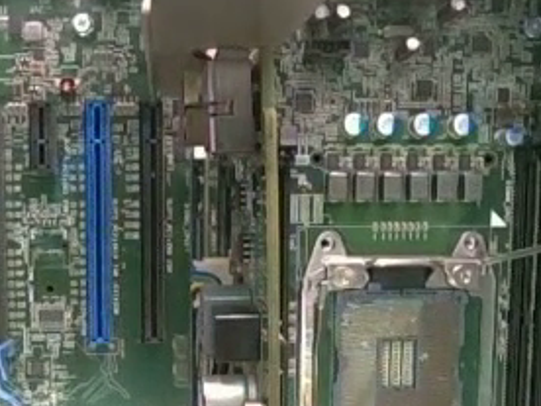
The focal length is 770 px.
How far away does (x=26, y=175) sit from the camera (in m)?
0.286

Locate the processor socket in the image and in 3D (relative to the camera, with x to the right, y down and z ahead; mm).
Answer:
(393, 361), at (47, 62, 305)

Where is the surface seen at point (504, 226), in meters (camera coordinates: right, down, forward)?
(0.090, 0.010, 0.313)

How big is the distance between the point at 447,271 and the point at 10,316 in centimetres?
16.9

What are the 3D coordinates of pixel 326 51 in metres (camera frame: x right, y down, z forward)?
(0.020, -0.055, 0.297)

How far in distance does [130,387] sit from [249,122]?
190mm

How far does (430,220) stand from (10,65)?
17.0 centimetres

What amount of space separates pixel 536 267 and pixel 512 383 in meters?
0.046

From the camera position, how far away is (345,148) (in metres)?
0.304

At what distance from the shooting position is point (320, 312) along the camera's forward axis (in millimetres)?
301

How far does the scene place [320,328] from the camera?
0.989 feet

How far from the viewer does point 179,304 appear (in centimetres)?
29.2

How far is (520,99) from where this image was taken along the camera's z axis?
31.4 cm

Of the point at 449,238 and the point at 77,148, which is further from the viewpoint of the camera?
the point at 449,238

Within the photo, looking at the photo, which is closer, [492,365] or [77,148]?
[77,148]

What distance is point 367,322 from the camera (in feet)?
0.995

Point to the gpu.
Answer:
(269, 303)

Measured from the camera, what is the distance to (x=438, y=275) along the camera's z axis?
0.308 m
